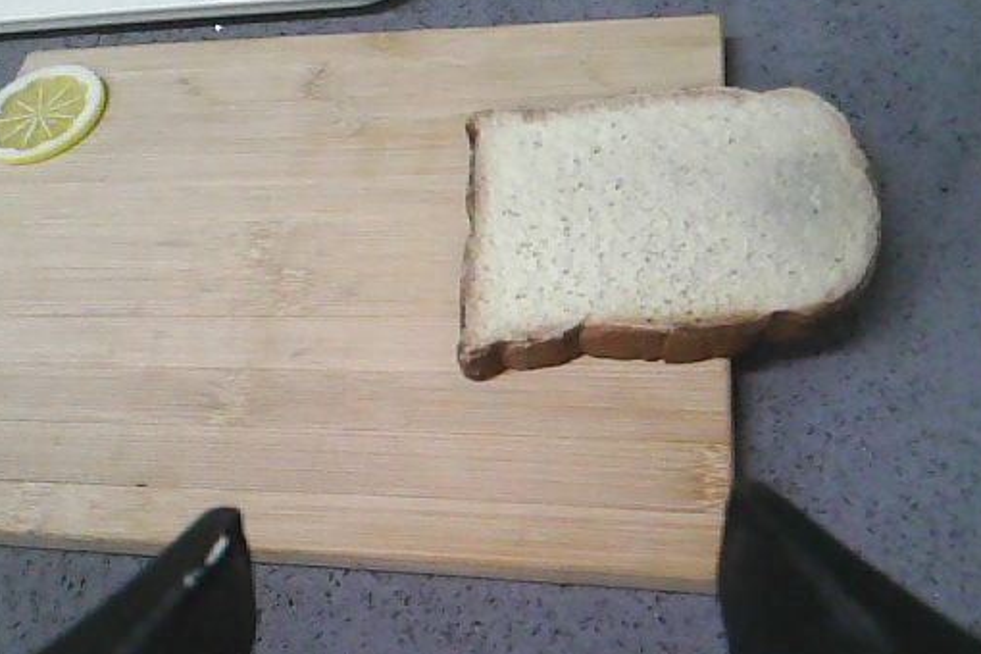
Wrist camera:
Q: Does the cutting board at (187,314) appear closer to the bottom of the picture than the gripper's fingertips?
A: No.
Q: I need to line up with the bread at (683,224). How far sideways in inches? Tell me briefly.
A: It comes to 2.6 inches right.
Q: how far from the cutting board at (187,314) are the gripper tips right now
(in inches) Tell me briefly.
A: The gap is 10.4 inches.
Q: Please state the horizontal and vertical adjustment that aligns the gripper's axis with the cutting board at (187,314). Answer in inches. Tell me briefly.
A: You'd move 4.4 inches left and 2.2 inches down.
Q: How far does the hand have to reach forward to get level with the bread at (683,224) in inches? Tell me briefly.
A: 8.3 inches more.
